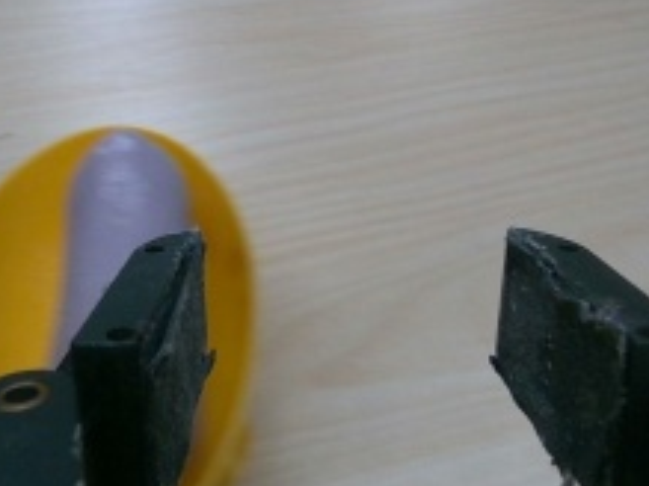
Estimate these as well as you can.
the surface at (x=105, y=140) depth from viewpoint: 18 centimeters
estimated 3D distance, the surface at (x=401, y=336) to the surface at (x=152, y=96): 16 centimeters
the surface at (x=315, y=28) distance to camera: 34 centimeters
less depth (the surface at (x=125, y=7) vs the surface at (x=401, y=336)): the surface at (x=401, y=336)
the surface at (x=422, y=333) or the surface at (x=244, y=288) in front: the surface at (x=244, y=288)
depth reading for the surface at (x=152, y=96): 29 centimeters
measured distance the surface at (x=125, y=7) to the surface at (x=244, y=288): 24 centimeters
distance the surface at (x=105, y=140) to the surface at (x=315, y=28): 19 centimeters
